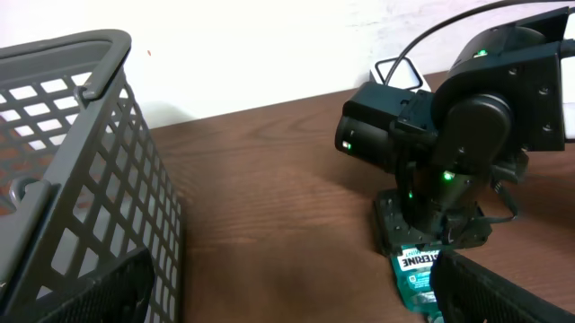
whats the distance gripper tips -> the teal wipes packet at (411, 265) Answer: My estimate: 10.9 inches.
